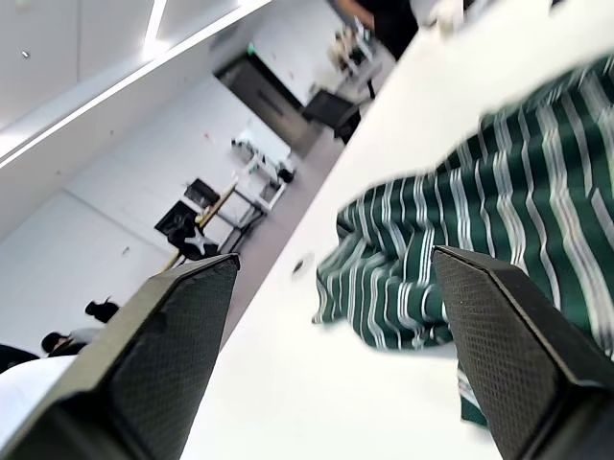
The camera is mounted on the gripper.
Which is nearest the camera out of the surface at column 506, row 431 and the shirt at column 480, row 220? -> The closer one is the surface at column 506, row 431.
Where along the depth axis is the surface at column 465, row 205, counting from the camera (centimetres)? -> The depth is 29.2 cm.
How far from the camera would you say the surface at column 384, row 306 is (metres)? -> About 0.284 m from the camera.
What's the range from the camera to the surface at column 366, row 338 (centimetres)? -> The depth is 28.2 cm.
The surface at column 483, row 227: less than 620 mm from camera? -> yes
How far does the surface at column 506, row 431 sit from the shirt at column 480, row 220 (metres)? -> I'd say 0.238 m.
